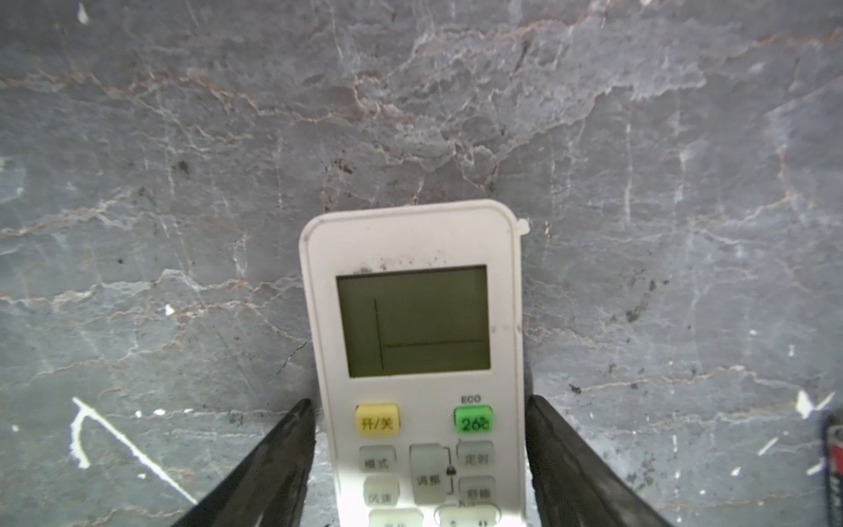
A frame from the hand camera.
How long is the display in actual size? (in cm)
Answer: ~3.7 cm
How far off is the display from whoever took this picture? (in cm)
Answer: ~7.4 cm
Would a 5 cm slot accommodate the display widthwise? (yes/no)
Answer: yes
